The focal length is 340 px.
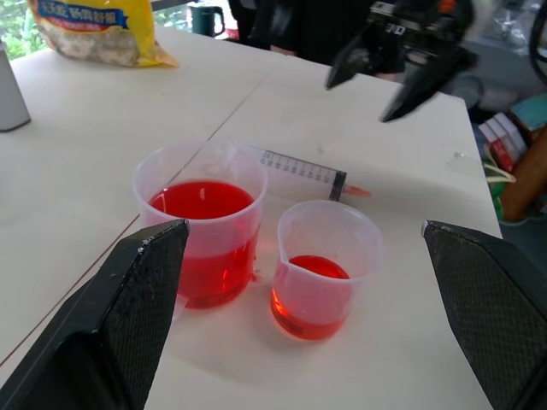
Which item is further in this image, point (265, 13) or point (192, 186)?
point (265, 13)

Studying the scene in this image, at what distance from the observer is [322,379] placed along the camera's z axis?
9.55 inches

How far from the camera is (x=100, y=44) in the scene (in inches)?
20.53

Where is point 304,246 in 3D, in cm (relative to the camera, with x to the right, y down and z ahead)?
(2.7, 3.2, 28.1)

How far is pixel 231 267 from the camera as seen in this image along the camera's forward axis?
9.66 inches

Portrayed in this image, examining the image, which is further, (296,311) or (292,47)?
(292,47)

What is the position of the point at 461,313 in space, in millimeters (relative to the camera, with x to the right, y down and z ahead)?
(47, 26, 82)

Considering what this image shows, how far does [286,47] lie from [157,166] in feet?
2.607

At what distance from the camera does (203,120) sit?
47.5cm

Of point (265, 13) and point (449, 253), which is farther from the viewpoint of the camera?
point (265, 13)

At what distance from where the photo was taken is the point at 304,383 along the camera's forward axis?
0.239 metres

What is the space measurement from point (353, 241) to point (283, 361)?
104 millimetres

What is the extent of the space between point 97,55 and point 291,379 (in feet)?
1.833

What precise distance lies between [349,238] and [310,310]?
6.4 cm

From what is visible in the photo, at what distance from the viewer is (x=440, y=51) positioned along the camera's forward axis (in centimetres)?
26.4

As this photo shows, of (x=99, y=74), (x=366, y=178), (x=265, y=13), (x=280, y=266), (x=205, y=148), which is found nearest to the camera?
(x=280, y=266)

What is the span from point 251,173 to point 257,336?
12.6 centimetres

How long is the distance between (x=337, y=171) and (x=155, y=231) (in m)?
0.347

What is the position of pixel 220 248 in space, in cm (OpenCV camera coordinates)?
(-3.4, 2.7, 22.5)

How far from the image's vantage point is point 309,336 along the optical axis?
25.5 centimetres

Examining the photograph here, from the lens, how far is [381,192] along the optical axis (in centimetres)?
40.1

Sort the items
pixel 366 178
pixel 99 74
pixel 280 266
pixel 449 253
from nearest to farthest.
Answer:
1. pixel 449 253
2. pixel 280 266
3. pixel 366 178
4. pixel 99 74

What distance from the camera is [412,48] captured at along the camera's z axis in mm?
274
